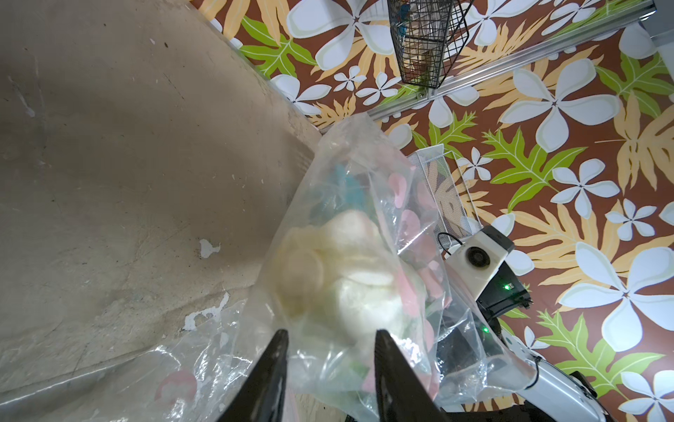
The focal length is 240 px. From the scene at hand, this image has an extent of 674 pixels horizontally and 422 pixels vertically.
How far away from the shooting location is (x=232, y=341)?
10.87 inches

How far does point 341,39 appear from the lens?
1.682 ft

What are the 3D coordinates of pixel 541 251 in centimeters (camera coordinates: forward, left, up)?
(66.3, -57.9, -11.2)

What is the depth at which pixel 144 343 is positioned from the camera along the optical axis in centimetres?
19.5

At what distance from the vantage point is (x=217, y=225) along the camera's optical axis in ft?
0.968

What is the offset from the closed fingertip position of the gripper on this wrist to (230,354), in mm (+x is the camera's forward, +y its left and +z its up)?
(174, 120, -105)

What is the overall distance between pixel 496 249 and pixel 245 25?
518 mm

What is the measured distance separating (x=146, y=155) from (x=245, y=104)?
22.7 centimetres

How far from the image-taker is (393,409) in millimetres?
70

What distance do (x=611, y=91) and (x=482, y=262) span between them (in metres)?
0.811

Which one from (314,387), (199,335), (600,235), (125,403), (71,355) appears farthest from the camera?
(600,235)

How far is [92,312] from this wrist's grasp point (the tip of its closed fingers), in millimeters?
191

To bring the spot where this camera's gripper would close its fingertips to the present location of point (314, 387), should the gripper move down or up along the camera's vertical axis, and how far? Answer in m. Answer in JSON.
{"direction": "down", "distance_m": 0.030}

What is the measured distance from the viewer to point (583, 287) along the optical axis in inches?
24.66

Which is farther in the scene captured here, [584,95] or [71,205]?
[584,95]

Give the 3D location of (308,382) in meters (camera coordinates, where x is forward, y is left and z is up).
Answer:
(0.112, 0.013, -0.077)

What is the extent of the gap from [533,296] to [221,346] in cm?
79.6

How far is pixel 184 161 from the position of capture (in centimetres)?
27.1

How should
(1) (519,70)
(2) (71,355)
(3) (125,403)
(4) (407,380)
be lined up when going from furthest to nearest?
(1) (519,70) > (3) (125,403) > (2) (71,355) > (4) (407,380)

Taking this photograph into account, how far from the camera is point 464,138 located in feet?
2.473

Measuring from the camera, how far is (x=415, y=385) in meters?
0.066

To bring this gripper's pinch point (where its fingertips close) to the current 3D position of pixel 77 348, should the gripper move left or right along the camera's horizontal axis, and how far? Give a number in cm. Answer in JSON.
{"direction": "left", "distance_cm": 17.4}

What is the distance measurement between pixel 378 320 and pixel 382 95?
767 millimetres

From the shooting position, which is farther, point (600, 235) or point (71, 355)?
point (600, 235)

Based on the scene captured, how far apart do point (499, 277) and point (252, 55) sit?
573 mm

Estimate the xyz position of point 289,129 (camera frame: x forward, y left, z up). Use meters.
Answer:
(0.578, 0.112, 0.181)

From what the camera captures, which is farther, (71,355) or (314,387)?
(71,355)
